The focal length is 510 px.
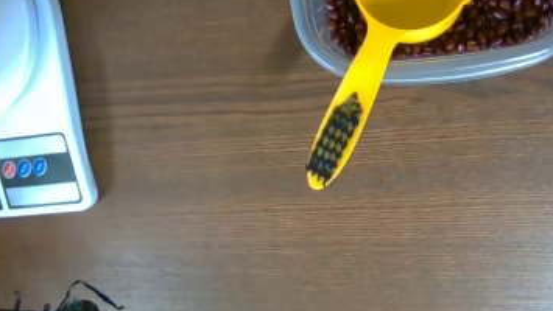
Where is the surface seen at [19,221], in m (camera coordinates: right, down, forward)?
(-0.210, 0.055, 0.454)

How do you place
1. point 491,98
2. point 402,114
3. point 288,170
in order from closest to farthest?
point 491,98
point 402,114
point 288,170

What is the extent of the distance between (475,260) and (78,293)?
0.321m

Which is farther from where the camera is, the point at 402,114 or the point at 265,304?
the point at 265,304

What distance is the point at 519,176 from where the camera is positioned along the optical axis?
0.319m

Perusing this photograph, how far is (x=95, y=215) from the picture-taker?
0.429m

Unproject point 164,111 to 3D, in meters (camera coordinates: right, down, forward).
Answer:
(-0.082, -0.034, 0.396)

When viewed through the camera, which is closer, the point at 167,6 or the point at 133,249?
the point at 167,6

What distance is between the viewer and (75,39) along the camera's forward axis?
1.352ft

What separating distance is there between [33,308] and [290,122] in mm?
280

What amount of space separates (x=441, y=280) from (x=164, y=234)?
0.703 ft

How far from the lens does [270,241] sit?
0.384m

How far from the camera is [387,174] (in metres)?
0.348

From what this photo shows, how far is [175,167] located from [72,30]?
13.2 cm

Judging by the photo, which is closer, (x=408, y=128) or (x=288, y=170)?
(x=408, y=128)

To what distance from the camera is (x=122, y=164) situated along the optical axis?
41.4cm

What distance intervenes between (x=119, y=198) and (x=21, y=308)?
0.466 ft

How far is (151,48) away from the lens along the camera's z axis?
15.45 inches

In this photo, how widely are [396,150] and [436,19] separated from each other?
0.107 m

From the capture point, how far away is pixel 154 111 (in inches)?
15.70

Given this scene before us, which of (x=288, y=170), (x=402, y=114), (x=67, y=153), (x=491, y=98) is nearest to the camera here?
(x=491, y=98)

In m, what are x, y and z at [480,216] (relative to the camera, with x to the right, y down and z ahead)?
(0.140, 0.042, 0.331)

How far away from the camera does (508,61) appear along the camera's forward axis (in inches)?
9.70
